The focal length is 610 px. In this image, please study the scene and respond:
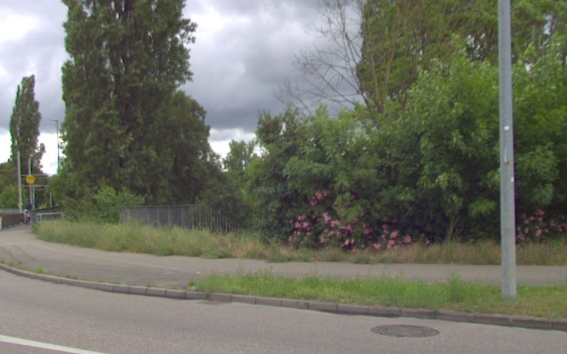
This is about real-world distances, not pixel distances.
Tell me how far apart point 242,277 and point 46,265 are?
21.9 feet

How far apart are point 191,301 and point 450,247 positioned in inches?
281

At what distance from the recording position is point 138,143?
33018 mm

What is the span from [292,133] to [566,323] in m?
11.0

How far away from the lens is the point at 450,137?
50.7 ft

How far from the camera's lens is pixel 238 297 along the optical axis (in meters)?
10.4

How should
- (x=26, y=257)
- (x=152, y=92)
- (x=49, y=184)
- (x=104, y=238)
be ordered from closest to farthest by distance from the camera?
(x=26, y=257) < (x=104, y=238) < (x=152, y=92) < (x=49, y=184)

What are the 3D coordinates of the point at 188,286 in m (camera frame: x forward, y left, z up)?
(11.24, 1.79, -2.00)

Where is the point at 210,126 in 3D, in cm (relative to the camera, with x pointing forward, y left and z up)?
(4291, 522, 348)

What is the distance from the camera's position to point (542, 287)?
1023 cm

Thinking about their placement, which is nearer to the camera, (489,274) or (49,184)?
(489,274)

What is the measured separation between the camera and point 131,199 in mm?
28050

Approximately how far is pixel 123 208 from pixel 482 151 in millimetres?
18016

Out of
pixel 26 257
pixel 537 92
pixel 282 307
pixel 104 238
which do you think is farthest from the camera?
pixel 104 238

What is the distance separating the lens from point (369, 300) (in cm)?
960

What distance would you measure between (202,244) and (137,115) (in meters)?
16.2

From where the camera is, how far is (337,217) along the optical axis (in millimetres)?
16798

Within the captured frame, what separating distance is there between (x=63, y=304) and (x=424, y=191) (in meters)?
9.53

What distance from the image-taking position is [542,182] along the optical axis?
575 inches

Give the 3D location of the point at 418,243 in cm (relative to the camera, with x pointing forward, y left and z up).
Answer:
(1643, -356, -171)

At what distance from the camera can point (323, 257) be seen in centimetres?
1584

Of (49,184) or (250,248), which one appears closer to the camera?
(250,248)

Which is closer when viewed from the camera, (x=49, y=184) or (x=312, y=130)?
(x=312, y=130)
